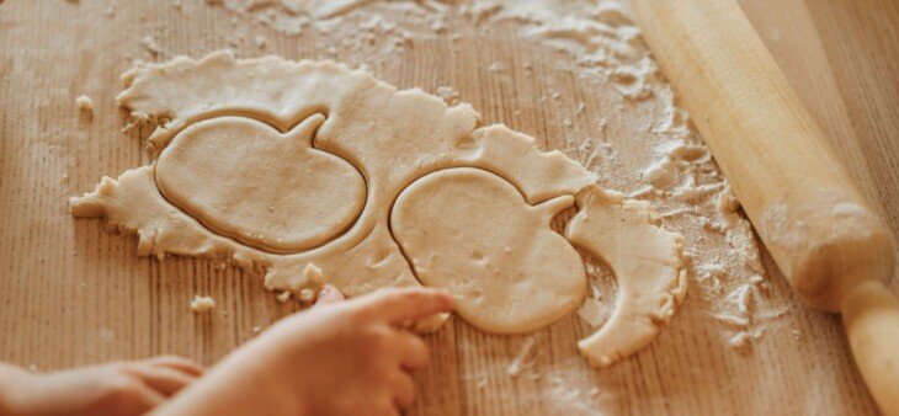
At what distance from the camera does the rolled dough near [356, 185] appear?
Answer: 55.9cm.
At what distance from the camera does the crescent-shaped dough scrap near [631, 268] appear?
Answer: 54.3cm.
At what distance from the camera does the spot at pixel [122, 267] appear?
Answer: 54.3cm.
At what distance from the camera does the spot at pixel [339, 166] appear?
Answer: 56.4cm.
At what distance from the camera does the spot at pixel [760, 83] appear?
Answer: 56.2cm.
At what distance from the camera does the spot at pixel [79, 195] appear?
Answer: 56.3cm.
